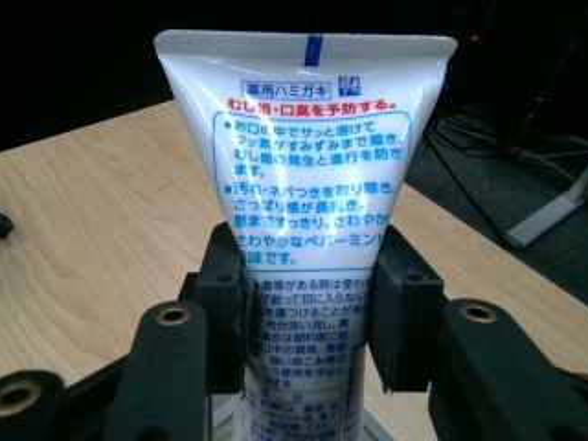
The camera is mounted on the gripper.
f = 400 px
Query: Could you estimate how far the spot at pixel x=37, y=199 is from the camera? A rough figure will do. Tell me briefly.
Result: In camera coordinates, the spot at pixel x=37, y=199 has a depth of 39cm.
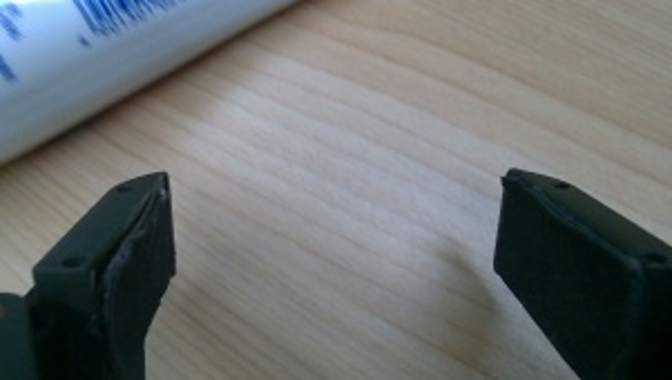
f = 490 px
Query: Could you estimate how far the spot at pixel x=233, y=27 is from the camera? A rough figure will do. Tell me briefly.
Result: In camera coordinates, the spot at pixel x=233, y=27 has a depth of 13cm.
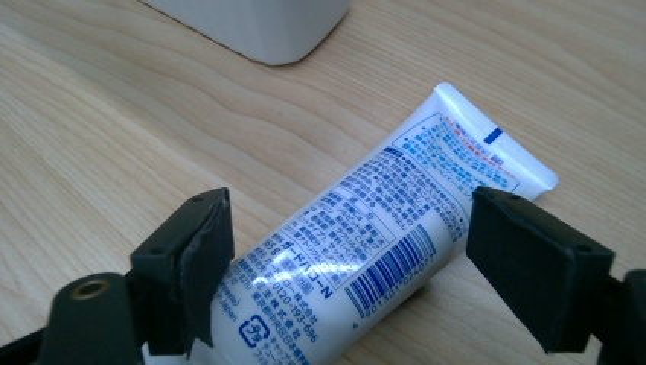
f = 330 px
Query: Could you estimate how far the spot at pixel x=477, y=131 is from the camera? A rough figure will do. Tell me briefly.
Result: In camera coordinates, the spot at pixel x=477, y=131 has a depth of 11cm.
